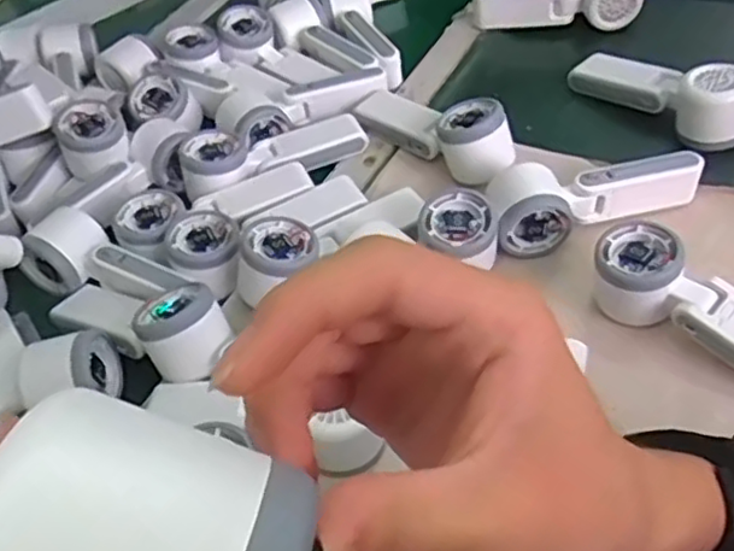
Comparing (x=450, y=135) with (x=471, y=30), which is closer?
(x=450, y=135)

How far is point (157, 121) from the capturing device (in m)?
0.692

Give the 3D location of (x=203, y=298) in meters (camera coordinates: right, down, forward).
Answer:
(-0.114, 0.016, 0.522)

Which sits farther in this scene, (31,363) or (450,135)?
(450,135)

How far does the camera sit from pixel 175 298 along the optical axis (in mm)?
530

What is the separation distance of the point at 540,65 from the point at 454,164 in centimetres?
21.9

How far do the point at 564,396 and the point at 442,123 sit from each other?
1.515ft

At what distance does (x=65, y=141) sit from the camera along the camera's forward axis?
65.1cm

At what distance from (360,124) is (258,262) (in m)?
0.212

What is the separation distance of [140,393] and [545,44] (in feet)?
1.754

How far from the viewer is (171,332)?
51.1 centimetres

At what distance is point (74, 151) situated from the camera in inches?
25.90

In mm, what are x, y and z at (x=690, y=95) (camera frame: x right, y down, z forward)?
(269, -150, 616)

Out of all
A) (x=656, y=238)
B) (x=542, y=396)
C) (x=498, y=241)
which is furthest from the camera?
(x=498, y=241)

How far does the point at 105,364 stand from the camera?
1.799ft

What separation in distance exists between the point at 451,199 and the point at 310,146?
0.179m

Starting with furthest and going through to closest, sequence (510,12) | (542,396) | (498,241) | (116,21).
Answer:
(116,21)
(510,12)
(498,241)
(542,396)

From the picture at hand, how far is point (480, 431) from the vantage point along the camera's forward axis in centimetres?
18.5

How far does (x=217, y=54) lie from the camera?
30.86 inches

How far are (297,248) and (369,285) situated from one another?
15.26 inches

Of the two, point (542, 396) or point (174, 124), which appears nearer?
point (542, 396)

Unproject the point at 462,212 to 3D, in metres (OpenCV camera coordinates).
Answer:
(0.071, -0.047, 0.554)

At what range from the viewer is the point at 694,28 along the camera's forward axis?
30.02 inches
